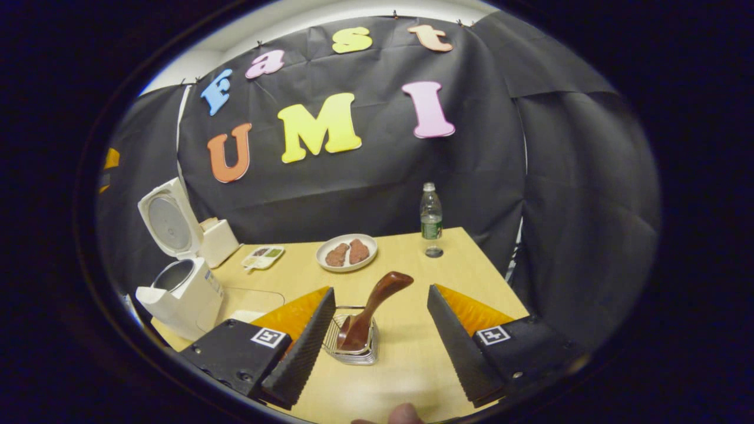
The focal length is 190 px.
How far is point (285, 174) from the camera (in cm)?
71.9
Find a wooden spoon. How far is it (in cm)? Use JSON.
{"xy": [354, 331], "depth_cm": 20.9}
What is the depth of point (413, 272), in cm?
45.2
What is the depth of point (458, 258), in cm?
47.2
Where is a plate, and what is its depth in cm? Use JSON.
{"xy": [344, 239], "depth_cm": 65.4}
